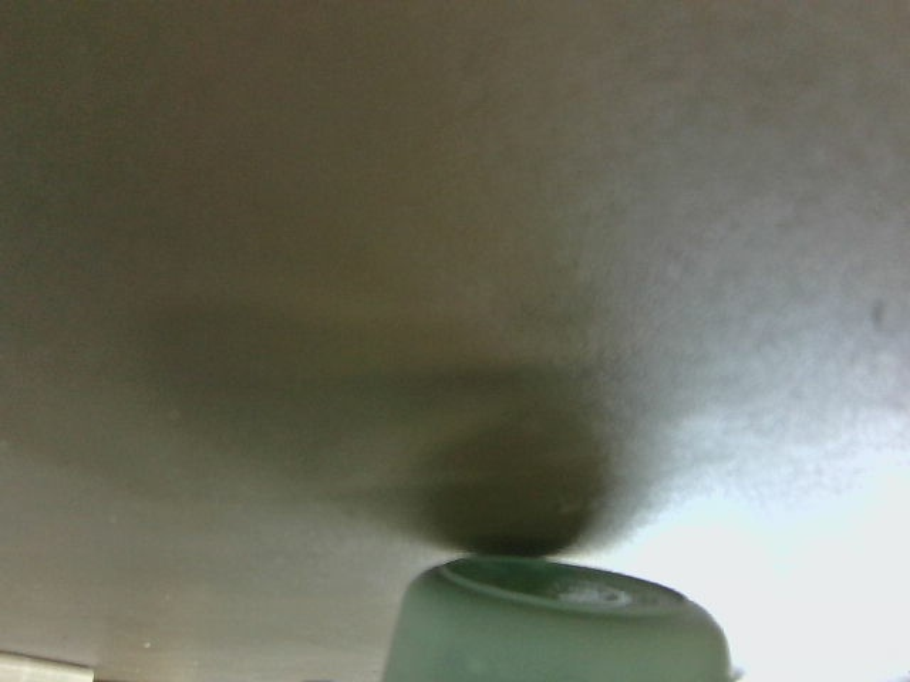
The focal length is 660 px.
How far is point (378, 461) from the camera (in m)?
0.093
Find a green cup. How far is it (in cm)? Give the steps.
Pixel: (485, 618)
Opposite edges: (398, 619), (713, 619)
Size in pixels = 713 − 398 = 315 px
Actual size ≈ 4.9 cm
Distance = focal length × actual size ÷ size in pixels = 660 × 4.9 ÷ 315 = 10.3 cm
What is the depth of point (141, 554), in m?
0.138
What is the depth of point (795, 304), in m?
0.061
